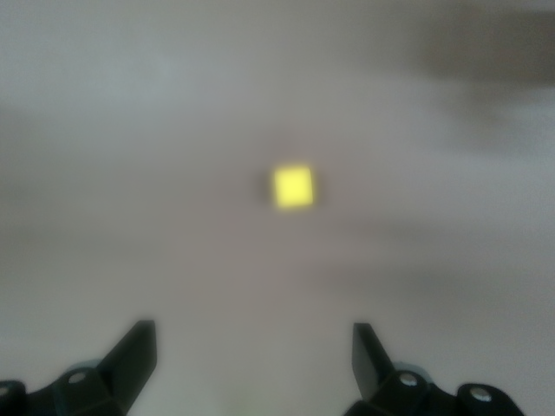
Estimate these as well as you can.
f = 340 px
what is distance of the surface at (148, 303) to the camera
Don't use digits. fifty-six centimetres
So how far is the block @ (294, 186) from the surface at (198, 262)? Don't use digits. twenty centimetres
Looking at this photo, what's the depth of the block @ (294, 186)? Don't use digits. forty-nine centimetres
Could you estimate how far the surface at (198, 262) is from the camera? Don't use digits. fifty-four centimetres
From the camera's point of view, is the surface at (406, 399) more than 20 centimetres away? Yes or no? no
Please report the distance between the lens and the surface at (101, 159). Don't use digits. fifty-one centimetres
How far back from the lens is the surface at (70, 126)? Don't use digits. fifty centimetres
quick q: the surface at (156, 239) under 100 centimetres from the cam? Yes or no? yes
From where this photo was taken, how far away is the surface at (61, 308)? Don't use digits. fifty-seven centimetres
